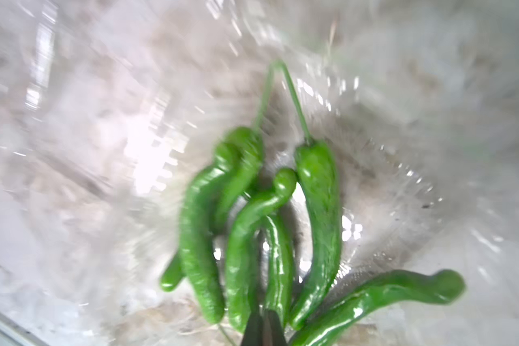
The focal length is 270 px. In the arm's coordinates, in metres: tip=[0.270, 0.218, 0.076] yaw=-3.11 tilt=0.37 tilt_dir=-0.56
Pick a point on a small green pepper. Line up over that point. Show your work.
Small green pepper: at (265, 203)
Going straight down, the gripper lands at: (293, 254)
Error right in the image ≈ -0.012 m
Error up in the image ≈ 0.027 m
Image right, in the arm's axes = (cos(yaw), sin(yaw)) = (cos(-3.11), sin(-3.11)) = (-1.000, -0.032)
Image up, in the arm's axes = (-sin(yaw), cos(yaw)) = (0.032, -1.000)
Move = error right × image right + error up × image up = -0.012 × (-1.000, -0.032) + 0.027 × (0.032, -1.000) = (0.013, -0.027) m
New position = tip + move = (0.270, 0.218) + (0.013, -0.027) = (0.283, 0.191) m
Length of the move = √(0.013² + (-0.027)²) = 0.030 m
Lined up to begin with (within 0.02 m)? 0.030 ≥ 0.02, so no
